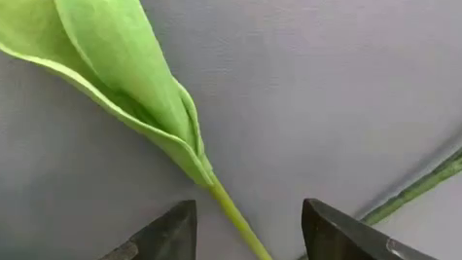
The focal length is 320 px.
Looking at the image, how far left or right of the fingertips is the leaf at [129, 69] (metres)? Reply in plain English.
The left/right displacement of the leaf at [129, 69] relative to the tool tip is 0.030 m left.
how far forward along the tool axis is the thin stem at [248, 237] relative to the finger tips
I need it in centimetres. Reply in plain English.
The approach depth from the fingertips to the thin stem at [248, 237] is about 0.7 cm.
